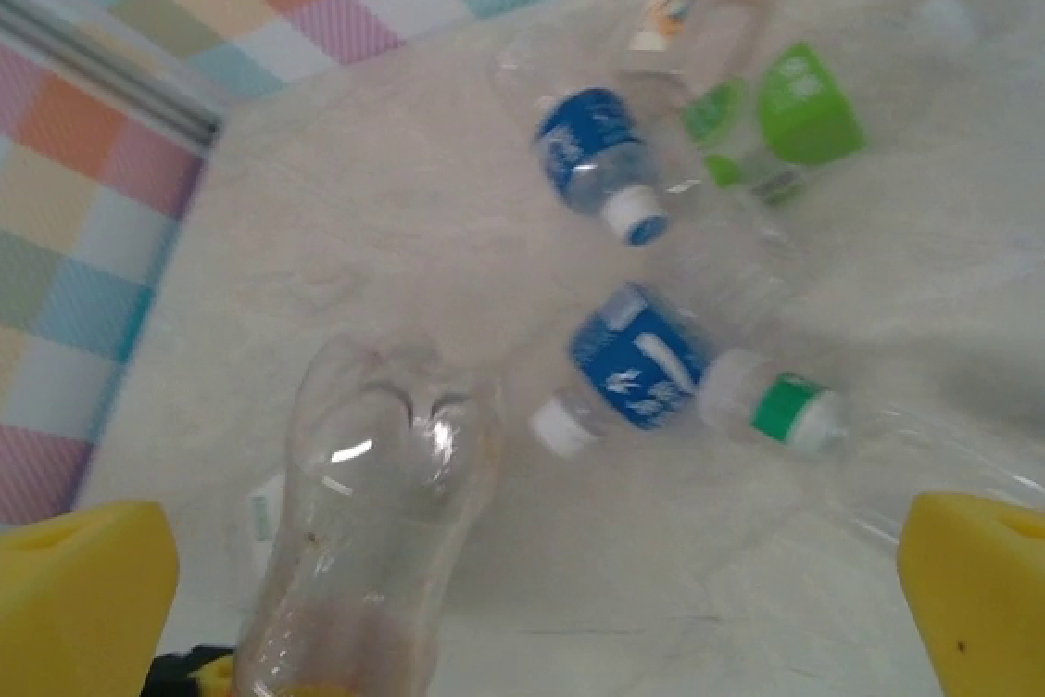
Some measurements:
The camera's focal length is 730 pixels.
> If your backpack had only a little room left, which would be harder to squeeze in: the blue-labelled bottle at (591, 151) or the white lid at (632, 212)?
the blue-labelled bottle
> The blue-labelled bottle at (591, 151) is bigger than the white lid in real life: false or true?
true
